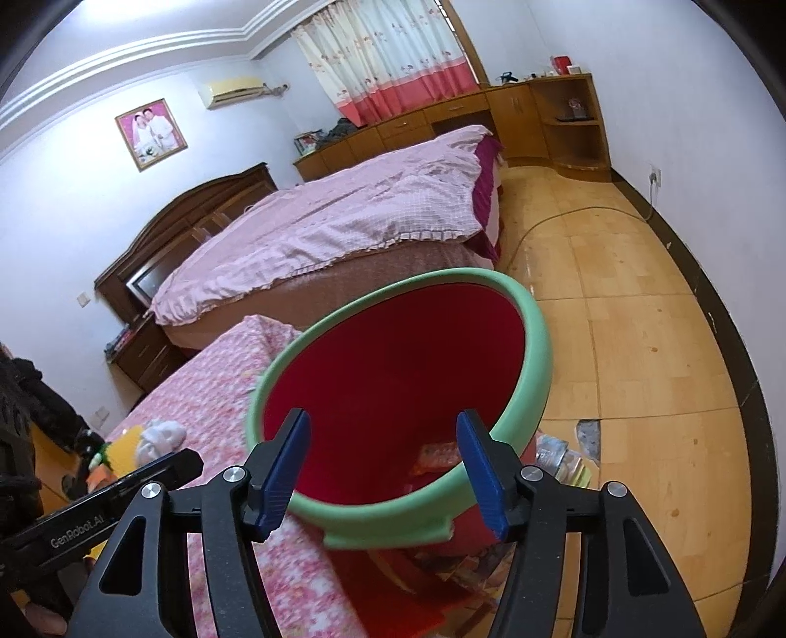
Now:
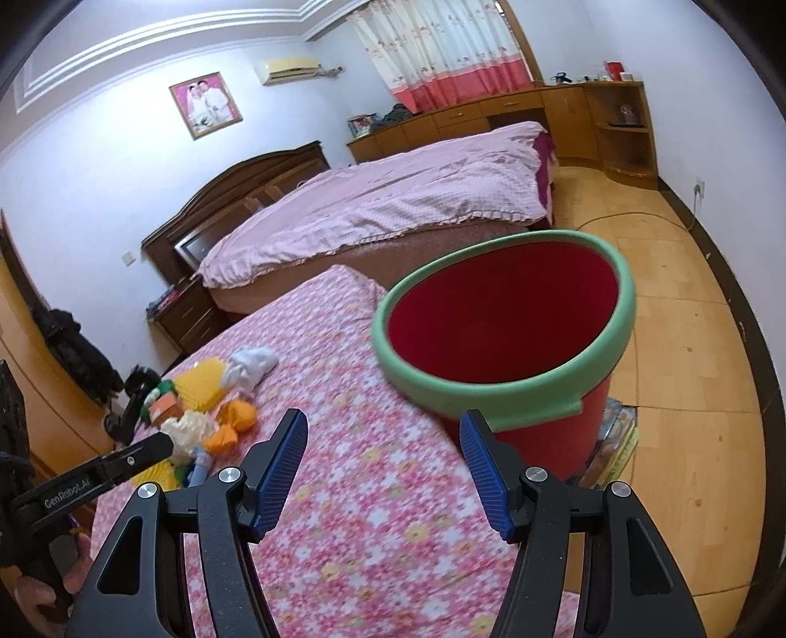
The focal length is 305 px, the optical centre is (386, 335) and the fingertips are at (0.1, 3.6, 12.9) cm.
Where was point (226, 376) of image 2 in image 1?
[137, 455]
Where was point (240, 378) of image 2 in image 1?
[148, 457]
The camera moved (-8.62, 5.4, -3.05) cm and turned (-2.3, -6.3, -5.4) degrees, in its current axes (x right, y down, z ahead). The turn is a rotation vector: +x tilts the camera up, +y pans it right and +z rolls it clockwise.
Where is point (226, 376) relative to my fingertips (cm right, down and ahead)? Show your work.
In image 1: (137, 455)
Lens distortion: too large to triangulate
Depth by eye ≈ 30.1 cm
Right of the camera ≈ -17.6 cm
Down from the camera ≈ 4.4 cm
From the fingertips = (right, down, depth) - fingertips = (-17.6, 4.4, 30.1) - (0.1, 3.6, 12.9) = (-17.7, 0.8, 17.2) cm
Between the fingers? no
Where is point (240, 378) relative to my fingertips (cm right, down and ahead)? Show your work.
In image 1: (148, 457)
Lens distortion: too large to triangulate
Depth by eye ≈ 30.4 cm
Right of the camera ≈ -15.9 cm
Down from the camera ≈ 4.7 cm
From the fingertips = (right, down, depth) - fingertips = (-15.9, 4.7, 30.4) - (0.1, 3.6, 12.9) = (-16.0, 1.1, 17.5) cm
Between the fingers? no
